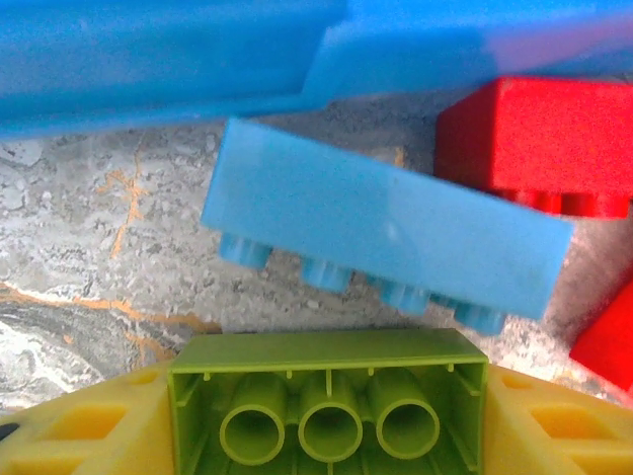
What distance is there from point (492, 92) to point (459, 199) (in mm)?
20

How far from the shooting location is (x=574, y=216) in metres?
0.074

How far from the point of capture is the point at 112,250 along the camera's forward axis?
97mm

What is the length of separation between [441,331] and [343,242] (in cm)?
4.3

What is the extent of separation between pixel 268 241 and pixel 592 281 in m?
0.089

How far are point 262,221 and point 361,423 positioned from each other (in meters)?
0.047

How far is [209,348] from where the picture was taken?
0.292 ft

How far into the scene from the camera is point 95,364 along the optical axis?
3.92 inches

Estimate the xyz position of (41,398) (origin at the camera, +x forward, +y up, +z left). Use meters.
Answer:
(0.100, -0.041, 0.069)

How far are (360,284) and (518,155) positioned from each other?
4.8 centimetres

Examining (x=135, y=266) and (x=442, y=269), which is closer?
(x=442, y=269)

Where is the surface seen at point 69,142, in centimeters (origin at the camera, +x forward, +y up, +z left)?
(9.5, 2.3, 5.9)

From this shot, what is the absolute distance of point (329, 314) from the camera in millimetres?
101

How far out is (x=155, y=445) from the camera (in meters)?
0.074

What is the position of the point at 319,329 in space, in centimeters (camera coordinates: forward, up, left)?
(10.1, -2.3, -0.1)

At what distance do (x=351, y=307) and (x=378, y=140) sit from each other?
42 mm

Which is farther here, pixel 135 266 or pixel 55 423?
pixel 135 266

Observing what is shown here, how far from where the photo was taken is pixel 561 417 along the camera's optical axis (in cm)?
6.8

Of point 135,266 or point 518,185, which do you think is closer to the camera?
point 518,185

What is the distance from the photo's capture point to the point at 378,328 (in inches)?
4.01

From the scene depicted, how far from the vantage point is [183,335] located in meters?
0.100
